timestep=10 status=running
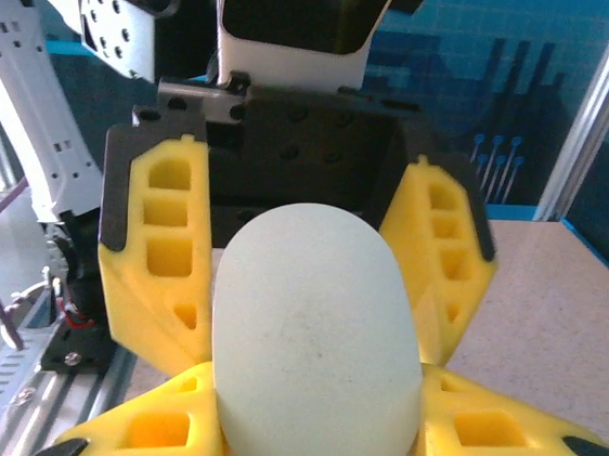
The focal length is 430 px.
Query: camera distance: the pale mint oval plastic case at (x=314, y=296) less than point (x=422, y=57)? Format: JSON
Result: {"answer": true}
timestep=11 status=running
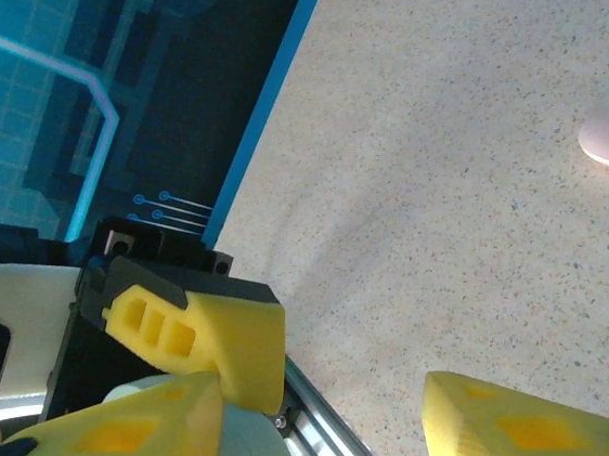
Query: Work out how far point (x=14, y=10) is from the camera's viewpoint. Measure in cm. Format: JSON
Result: {"answer_cm": 55.8}
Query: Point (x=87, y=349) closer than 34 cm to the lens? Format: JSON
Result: {"answer": true}
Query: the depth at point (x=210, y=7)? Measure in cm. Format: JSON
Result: {"answer_cm": 67.9}
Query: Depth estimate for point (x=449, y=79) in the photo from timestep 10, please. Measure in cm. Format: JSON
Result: {"answer_cm": 71.8}
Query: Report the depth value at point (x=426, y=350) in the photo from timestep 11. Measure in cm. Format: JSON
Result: {"answer_cm": 40.4}
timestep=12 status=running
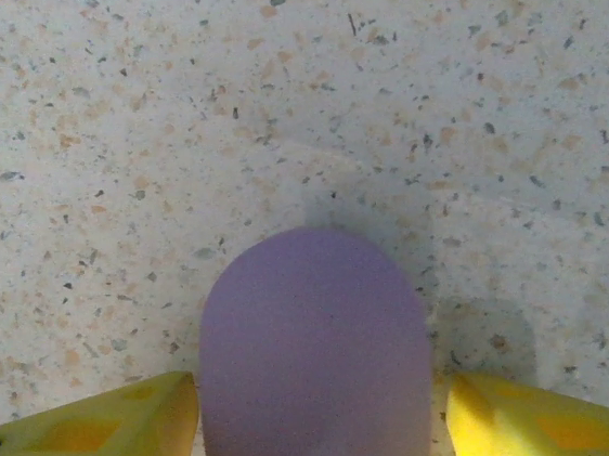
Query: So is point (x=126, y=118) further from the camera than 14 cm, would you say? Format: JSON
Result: {"answer": false}
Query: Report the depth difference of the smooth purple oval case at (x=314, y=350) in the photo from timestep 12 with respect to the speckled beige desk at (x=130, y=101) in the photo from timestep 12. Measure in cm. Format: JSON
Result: {"answer_cm": -2.8}
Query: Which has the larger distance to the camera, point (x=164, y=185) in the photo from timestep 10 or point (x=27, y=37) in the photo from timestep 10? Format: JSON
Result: {"answer": "point (x=27, y=37) in the photo from timestep 10"}
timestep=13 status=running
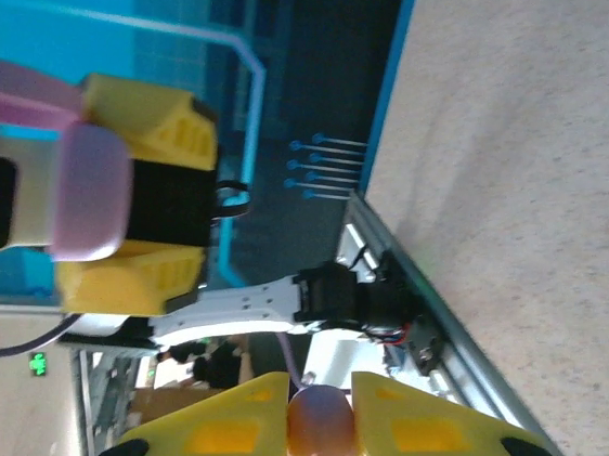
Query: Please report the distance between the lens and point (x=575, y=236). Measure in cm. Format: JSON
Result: {"answer_cm": 31.7}
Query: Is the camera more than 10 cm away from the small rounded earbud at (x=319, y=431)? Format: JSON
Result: {"answer": false}
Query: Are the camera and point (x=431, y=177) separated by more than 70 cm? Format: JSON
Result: {"answer": false}
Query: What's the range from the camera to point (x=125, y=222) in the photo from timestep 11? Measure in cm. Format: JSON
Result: {"answer_cm": 17.1}
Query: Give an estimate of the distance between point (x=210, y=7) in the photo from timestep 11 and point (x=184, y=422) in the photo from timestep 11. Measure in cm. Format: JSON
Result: {"answer_cm": 73.2}
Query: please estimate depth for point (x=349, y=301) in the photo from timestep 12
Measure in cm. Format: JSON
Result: {"answer_cm": 7.2}
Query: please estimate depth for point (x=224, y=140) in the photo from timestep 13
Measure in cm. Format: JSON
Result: {"answer_cm": 75.3}
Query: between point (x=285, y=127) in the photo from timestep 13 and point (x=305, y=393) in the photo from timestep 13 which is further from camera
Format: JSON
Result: {"answer": "point (x=285, y=127) in the photo from timestep 13"}
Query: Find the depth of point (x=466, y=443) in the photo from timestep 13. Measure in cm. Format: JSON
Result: {"answer_cm": 6.2}
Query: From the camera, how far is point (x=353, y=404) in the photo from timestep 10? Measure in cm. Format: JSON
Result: {"answer_cm": 7.4}
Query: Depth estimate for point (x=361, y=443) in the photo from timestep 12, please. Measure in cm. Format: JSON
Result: {"answer_cm": 7.2}
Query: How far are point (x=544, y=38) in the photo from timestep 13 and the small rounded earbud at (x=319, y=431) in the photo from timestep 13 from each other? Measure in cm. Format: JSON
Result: {"answer_cm": 40.9}
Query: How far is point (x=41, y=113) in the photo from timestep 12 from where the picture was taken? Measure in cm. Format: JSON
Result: {"answer_cm": 10.3}
